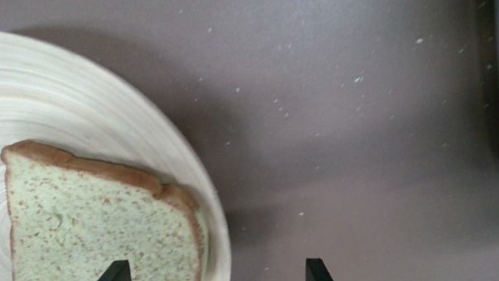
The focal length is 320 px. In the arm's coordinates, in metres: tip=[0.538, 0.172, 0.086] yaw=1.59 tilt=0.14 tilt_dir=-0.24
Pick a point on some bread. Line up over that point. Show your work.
Bread: pixel (82, 214)
Where the gripper would land: (224, 226)
Offset right in the image ≈ -0.093 m
Offset up in the image ≈ 0.006 m
Image right, in the arm's axes = (cos(yaw), sin(yaw)) = (cos(1.59), sin(1.59)) = (-0.019, 1.000)
Image up, in the arm's axes = (-sin(yaw), cos(yaw)) = (-1.000, -0.019)
Move = offset right * image right + offset up * image up = -0.093 * (-0.019, 1.000) + 0.006 * (-1.000, -0.019) = (-0.004, -0.093) m
Target = tip + move = (0.538, 0.172) + (-0.004, -0.093) = (0.534, 0.079) m
Distance to move = sqrt((-0.004)^2 + (-0.093)^2) = 0.093 m
Already lined up (within 0.02 m)? 0.093 >= 0.02, so no
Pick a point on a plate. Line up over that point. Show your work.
Plate: pixel (36, 90)
Where the gripper would land: (224, 226)
Offset right in the image ≈ -0.114 m
Offset up in the image ≈ 0.086 m
Image right, in the arm's axes = (cos(yaw), sin(yaw)) = (cos(1.59), sin(1.59)) = (-0.019, 1.000)
Image up, in the arm's axes = (-sin(yaw), cos(yaw)) = (-1.000, -0.019)
Move = offset right * image right + offset up * image up = -0.114 * (-0.019, 1.000) + 0.086 * (-1.000, -0.019) = (-0.084, -0.116) m
Target = tip + move = (0.538, 0.172) + (-0.084, -0.116) = (0.454, 0.056) m
Distance to move = sqrt((-0.084)^2 + (-0.116)^2) = 0.143 m
Already lined up (within 0.02 m)? 0.143 >= 0.02, so no
